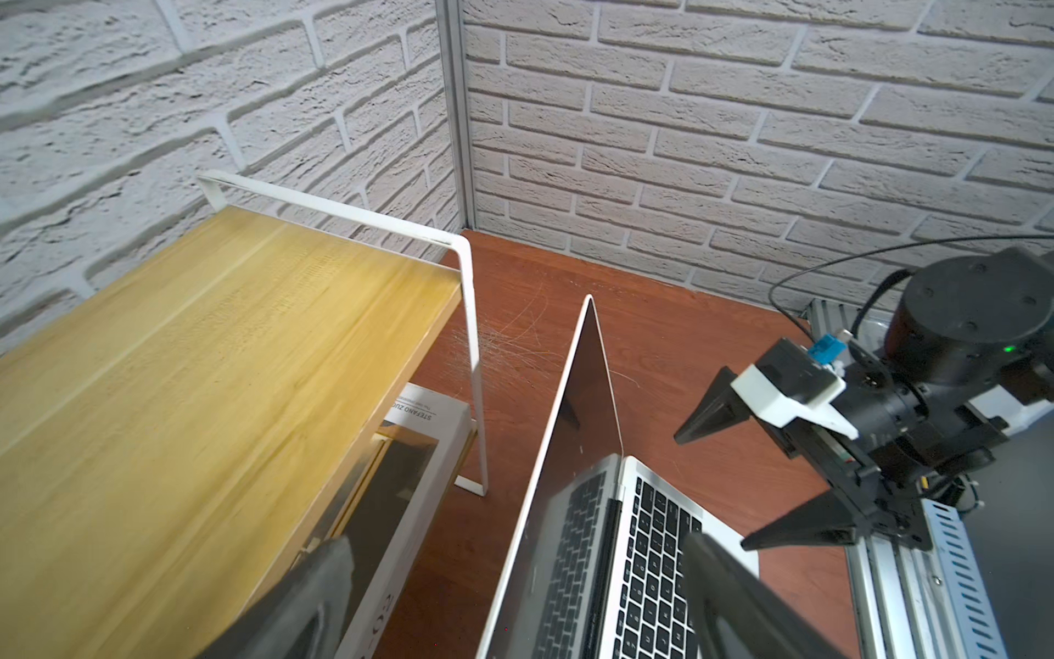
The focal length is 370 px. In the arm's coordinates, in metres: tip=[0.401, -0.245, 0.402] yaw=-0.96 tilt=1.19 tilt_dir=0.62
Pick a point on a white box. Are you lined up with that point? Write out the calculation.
White box: pixel (409, 473)
Where the gripper would land, going straight down: (527, 608)
Error right in the picture ~ -0.095 m
Error up in the picture ~ 0.095 m
Picture right, in the arm's axes = (cos(yaw), sin(yaw)) = (cos(-0.96), sin(-0.96)) = (0.574, -0.819)
Picture up, in the arm's axes = (-sin(yaw), cos(yaw)) = (0.819, 0.574)
Move = error right * picture right + error up * picture up = -0.095 * (0.574, -0.819) + 0.095 * (0.819, 0.574) = (0.023, 0.132) m
New position = tip + move = (0.401, -0.245) + (0.023, 0.132) = (0.424, -0.113) m
Distance to move = sqrt(0.023**2 + 0.132**2) = 0.134 m
Lined up (within 0.02 m)? 0.134 >= 0.02, so no
